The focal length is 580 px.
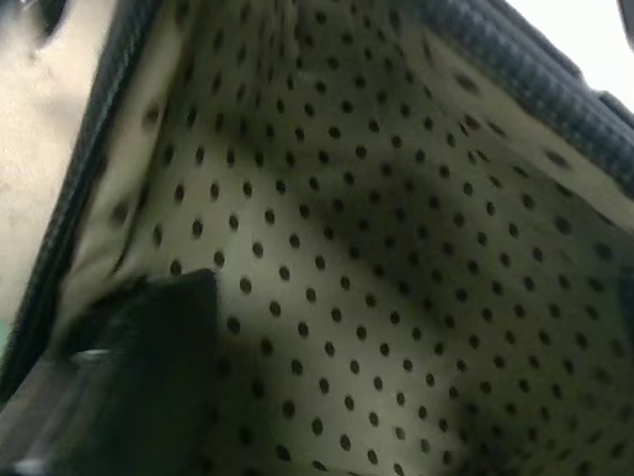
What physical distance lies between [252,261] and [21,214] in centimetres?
4.8

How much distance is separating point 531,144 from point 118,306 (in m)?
0.051

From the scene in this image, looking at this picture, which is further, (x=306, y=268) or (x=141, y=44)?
(x=306, y=268)

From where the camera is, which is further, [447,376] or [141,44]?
[447,376]

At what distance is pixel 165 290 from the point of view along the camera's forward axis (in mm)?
74

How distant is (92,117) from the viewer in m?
0.061

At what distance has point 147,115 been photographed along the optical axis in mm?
62

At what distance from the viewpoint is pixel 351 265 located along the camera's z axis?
12.4cm

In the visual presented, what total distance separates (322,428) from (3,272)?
0.227 ft

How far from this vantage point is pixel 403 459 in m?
0.115

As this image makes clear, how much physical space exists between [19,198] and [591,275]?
0.110m

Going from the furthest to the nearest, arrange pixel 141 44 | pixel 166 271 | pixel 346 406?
pixel 346 406 > pixel 166 271 > pixel 141 44

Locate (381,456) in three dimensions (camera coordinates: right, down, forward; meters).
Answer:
(0.013, 0.044, 0.114)

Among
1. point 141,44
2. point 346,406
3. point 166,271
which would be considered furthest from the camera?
point 346,406

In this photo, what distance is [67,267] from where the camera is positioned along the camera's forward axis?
65 mm

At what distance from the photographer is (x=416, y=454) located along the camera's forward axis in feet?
0.380

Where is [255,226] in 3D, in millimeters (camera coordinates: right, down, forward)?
(-12, -2, 113)

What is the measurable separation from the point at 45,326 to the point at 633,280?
3.08 inches

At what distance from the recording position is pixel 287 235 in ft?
0.388

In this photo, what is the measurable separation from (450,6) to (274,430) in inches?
3.06

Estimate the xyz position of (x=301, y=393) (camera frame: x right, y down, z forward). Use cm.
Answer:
(-0.3, 3.0, 11.0)

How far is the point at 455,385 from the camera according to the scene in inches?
4.80
